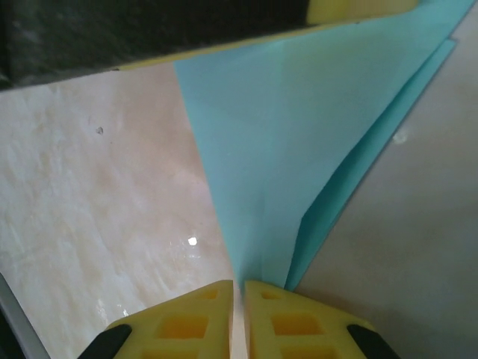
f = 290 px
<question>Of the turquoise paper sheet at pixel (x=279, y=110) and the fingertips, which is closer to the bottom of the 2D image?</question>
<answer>The fingertips</answer>
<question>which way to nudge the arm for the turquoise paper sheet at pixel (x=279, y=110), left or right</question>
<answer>Right</answer>
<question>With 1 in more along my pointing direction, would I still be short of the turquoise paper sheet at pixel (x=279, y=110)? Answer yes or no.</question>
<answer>No</answer>
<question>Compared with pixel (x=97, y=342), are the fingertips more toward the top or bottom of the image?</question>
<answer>Top</answer>
